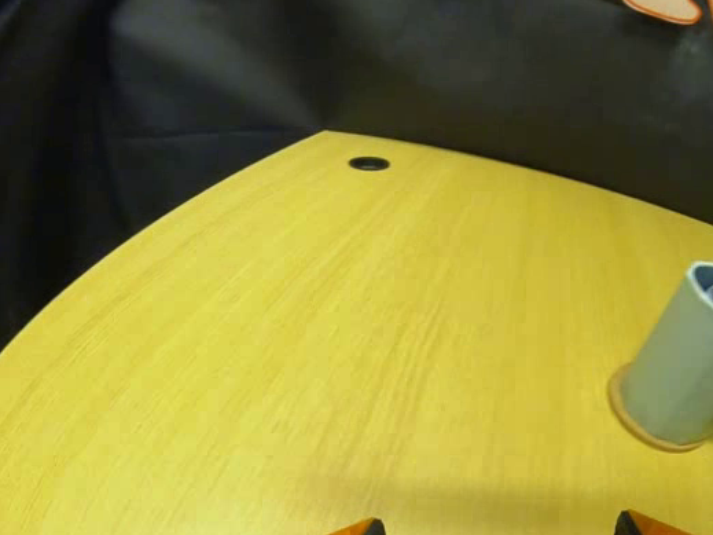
is the camera less than 4 in away from pixel <602, 504>
no

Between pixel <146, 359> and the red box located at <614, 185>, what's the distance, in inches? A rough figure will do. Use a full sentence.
I can't spot any red box.

Is there a coaster in view?
yes

